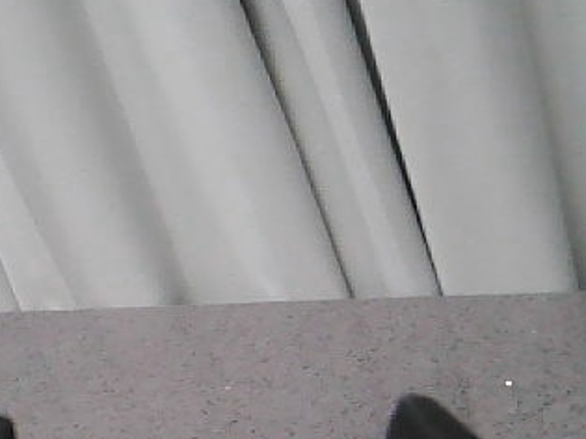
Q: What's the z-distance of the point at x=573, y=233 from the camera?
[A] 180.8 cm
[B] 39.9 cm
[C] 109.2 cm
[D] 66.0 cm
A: [D] 66.0 cm
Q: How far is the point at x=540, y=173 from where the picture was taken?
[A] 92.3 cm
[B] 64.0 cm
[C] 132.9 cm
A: [B] 64.0 cm
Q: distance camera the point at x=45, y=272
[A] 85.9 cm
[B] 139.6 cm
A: [A] 85.9 cm
